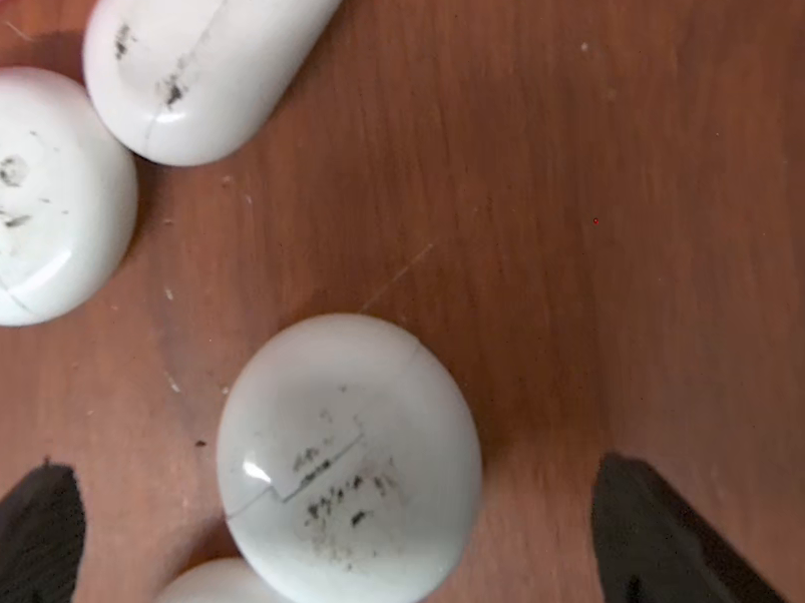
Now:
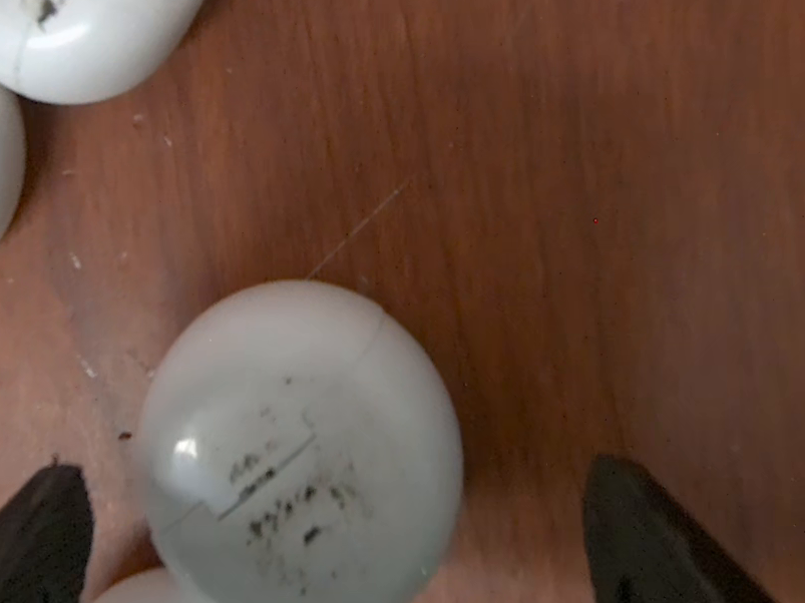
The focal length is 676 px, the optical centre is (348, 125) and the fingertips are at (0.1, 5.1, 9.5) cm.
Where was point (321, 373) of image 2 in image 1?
[369, 384]
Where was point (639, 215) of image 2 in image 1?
[627, 272]
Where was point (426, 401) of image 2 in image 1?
[452, 414]
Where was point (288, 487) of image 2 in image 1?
[340, 476]
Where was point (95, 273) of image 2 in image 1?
[184, 305]
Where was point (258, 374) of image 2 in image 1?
[319, 383]
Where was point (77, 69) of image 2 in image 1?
[191, 139]
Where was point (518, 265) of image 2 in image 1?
[529, 309]
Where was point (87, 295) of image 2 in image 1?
[176, 323]
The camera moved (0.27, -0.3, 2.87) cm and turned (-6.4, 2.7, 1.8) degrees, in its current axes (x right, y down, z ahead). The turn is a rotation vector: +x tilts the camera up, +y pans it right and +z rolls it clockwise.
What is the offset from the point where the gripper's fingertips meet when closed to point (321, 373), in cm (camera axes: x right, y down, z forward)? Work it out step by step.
In image 1: (369, 384)
Lens distortion: small
Without the rotation = (369, 384) rotated by (6.4, -2.7, -1.8) degrees = (344, 300)
Shift in y = 300 - 373 = -73 px
Pixels from centre = 300 - 125 = 175 px
Depth = (focal length * move down - pixels from centre * move ahead) / shift = (676 * (-0.3) - 175 * 2.87) / (-73) = (-202.8 - 502.25) / (-73) = -705.05 / (-73) = 9.7 cm
Right of the camera ~ -0.4 cm
Down from the camera ~ 3.3 cm
Offset = (right, down, depth) - fingertips = (-0.4, 3.3, 9.7) - (0.1, 5.1, 9.5) = (-0.5, -1.8, 0.2) cm
Between the fingers? maybe
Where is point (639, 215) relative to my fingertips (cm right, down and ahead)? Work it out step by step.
In image 1: (627, 272)
Lens distortion: small
Without the rotation = (627, 272) rotated by (6.4, -2.7, -1.8) degrees = (589, 185)
Shift in x = 589 - 639 = -50 px
Pixels from centre = 589 - 348 = 241 px
Depth = (focal length * move right - pixels from centre * move ahead) / shift = (676 * 0.27 - 241 * 2.87) / (-50) = (182.52 - 691.67) / (-50) = -509.15 / (-50) = 10.2 cm
Right of the camera = (x - centre x) * depth / focal length = (639 - 348) * 10.2 / 676 = 4.4 cm
Down from the camera = (y - centre y) * depth / focal length = (215 - 125) * 10.2 / 676 = 1.4 cm
Offset = (right, down, depth) - fingertips = (4.4, 1.4, 10.2) - (0.1, 5.1, 9.5) = (4.3, -3.7, 0.7) cm
Between the fingers? no
